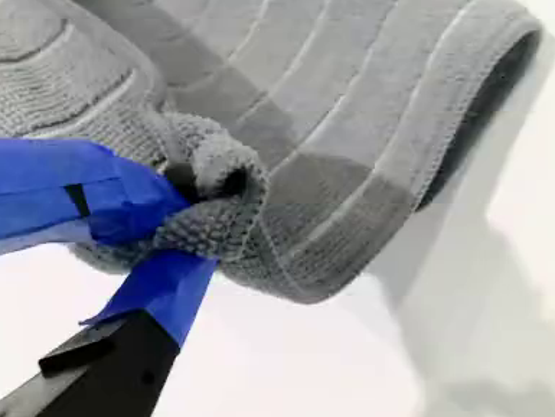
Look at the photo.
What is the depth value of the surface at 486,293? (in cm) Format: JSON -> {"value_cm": 20.6}
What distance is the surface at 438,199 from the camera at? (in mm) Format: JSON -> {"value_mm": 208}
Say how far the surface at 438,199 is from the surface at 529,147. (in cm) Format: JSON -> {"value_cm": 3.1}
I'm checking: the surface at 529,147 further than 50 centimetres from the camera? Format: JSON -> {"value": false}
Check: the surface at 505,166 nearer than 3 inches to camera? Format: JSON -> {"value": false}
